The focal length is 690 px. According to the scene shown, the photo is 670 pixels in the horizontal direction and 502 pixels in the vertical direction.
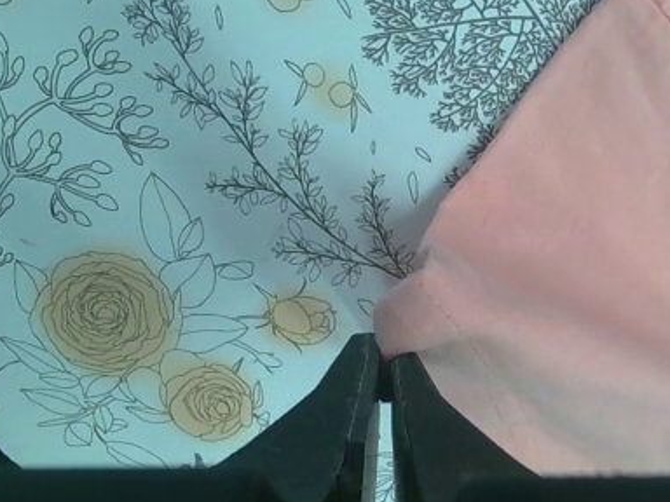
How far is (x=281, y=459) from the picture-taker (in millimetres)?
83

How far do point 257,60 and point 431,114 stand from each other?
4.9 centimetres

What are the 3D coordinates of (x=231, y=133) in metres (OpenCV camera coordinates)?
(-0.028, -0.032, 0.190)

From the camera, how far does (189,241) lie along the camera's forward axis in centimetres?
19.8

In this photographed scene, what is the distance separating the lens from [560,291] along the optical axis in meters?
0.20

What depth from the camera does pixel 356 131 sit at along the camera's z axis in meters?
0.19

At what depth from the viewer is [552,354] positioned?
0.674 ft

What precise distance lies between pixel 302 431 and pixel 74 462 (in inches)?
6.02

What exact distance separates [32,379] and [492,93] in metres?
0.16

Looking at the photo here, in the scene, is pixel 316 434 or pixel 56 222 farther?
pixel 56 222

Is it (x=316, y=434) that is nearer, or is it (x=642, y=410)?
(x=316, y=434)

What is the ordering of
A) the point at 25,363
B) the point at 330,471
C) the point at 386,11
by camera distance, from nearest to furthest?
the point at 330,471
the point at 386,11
the point at 25,363

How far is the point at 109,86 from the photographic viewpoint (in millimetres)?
185

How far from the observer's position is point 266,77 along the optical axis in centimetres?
18.6

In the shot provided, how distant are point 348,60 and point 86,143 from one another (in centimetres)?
7.4

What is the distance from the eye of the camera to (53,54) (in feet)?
0.60

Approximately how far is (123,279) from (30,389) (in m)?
0.05

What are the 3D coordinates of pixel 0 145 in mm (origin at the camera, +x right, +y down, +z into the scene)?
(-88, -28, 188)

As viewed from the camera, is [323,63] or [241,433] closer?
[323,63]

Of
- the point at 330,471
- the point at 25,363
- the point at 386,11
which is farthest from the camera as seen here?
the point at 25,363

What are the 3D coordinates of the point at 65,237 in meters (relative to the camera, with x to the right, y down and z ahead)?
(-0.075, -0.003, 0.196)

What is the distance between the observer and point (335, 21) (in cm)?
18.2

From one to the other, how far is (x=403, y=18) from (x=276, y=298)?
0.09 meters
